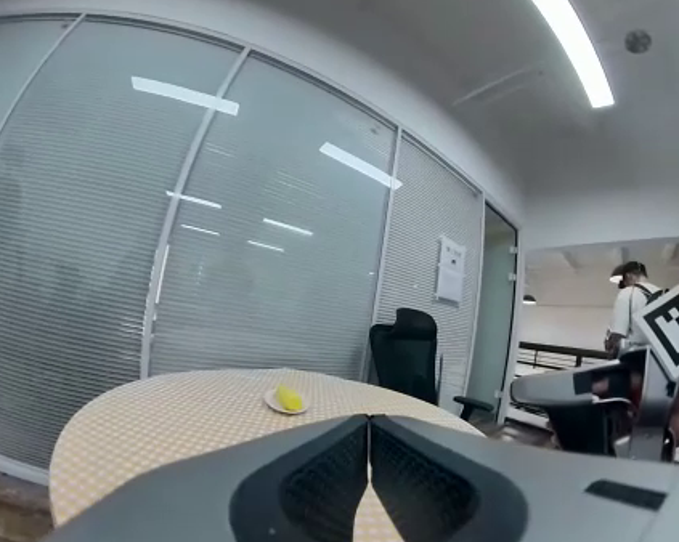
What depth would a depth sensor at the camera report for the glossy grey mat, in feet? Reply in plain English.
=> This image doesn't seem to have a glossy grey mat in it.
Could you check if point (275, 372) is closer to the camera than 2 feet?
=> no
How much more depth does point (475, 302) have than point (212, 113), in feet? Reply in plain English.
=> Around 2.8 feet, I think.
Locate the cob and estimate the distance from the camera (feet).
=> (289, 400), 1.9 feet
